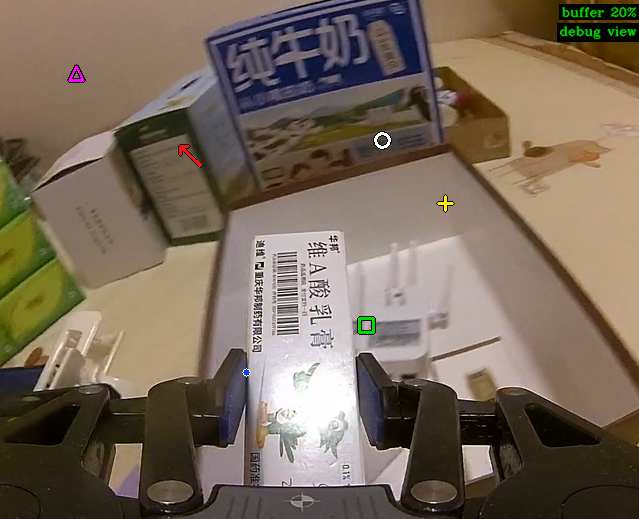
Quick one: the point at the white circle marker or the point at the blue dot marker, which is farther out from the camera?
the point at the white circle marker

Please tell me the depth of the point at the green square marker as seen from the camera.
15.1 in

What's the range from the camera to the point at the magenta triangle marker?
41.5 in

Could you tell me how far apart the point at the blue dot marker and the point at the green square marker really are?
10.4 in

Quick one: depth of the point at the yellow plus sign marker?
18.8 in

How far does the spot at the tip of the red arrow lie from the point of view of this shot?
21.7 in

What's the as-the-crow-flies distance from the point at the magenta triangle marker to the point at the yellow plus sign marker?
43.5 in

